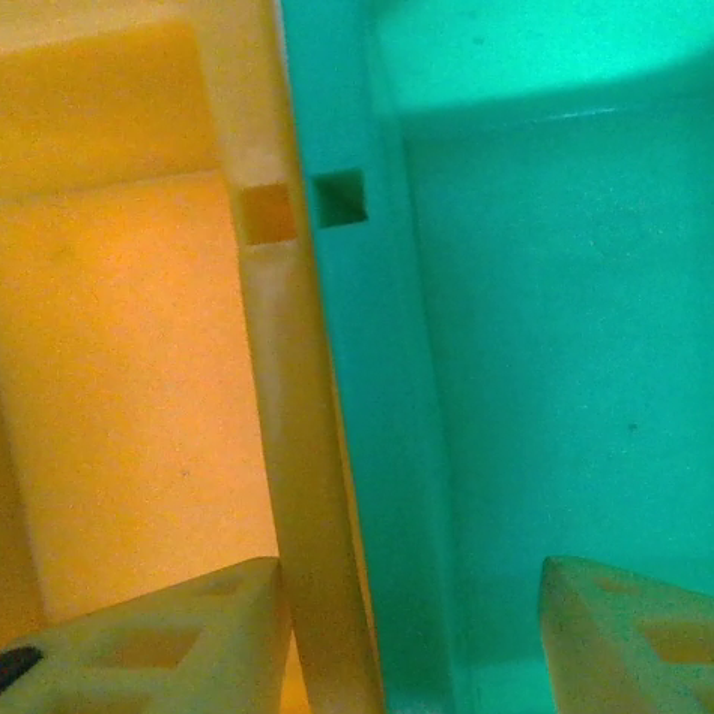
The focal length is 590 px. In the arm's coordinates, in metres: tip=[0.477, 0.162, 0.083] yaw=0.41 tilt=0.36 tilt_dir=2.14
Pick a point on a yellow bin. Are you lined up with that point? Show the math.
Yellow bin: at (119, 376)
Where the gripper would land: (415, 585)
Gap right in the image ≈ -0.078 m
Gap up in the image ≈ 0.026 m
Image right, in the arm's axes = (cos(yaw), sin(yaw)) = (cos(0.41), sin(0.41)) = (0.917, 0.399)
Image up, in the arm's axes = (-sin(yaw), cos(yaw)) = (-0.399, 0.917)
Move = gap right × image right + gap up × image up = -0.078 × (0.917, 0.399) + 0.026 × (-0.399, 0.917) = (-0.082, -0.007) m
Goal = tip + move = (0.477, 0.162) + (-0.082, -0.007) = (0.395, 0.155) m
Distance to move = √((-0.082)² + (-0.007)²) = 0.082 m
Lined up (within 0.02 m)? 0.082 ≥ 0.02, so no
